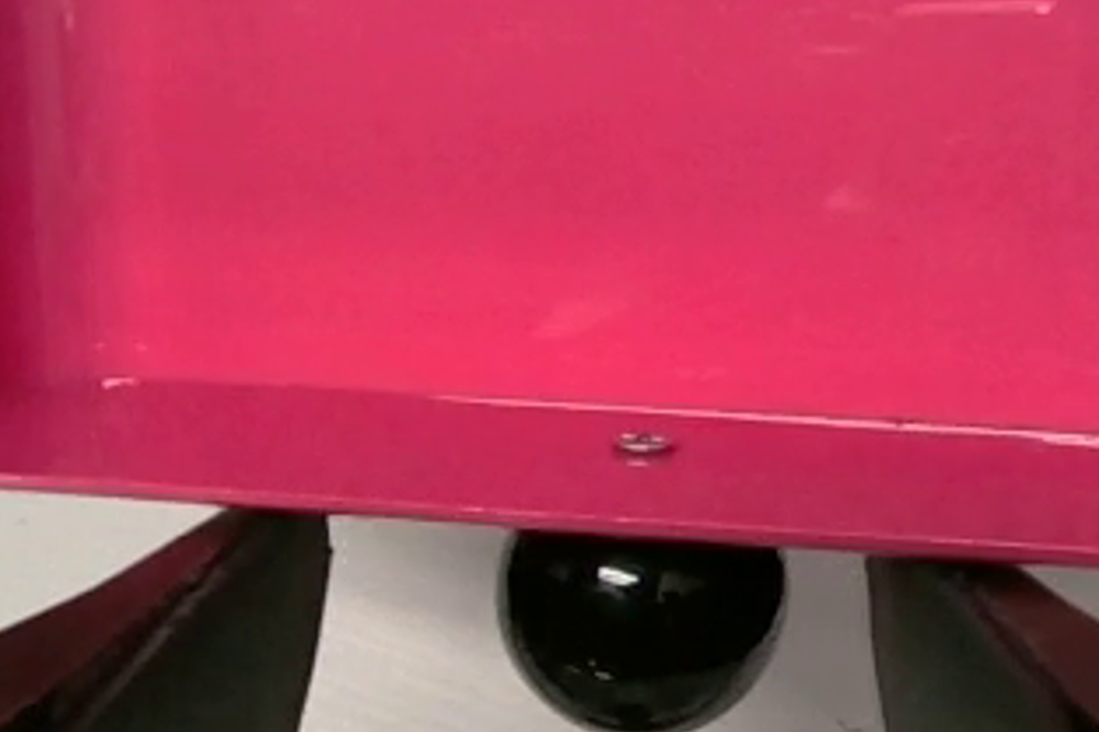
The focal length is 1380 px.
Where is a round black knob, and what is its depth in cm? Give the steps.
Pixel: (638, 639)
Edge pixels: (504, 629), (770, 648)
Size in the image = √((770 - 504)² + (648 - 629)²) = 267 px
Real size ≈ 3.0 cm
Distance = focal length · real size / size in the image = 1380 · 3.0 / 267 = 15.5 cm
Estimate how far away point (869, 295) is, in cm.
16.1
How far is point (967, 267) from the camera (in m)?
0.158
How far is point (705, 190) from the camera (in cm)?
16.2
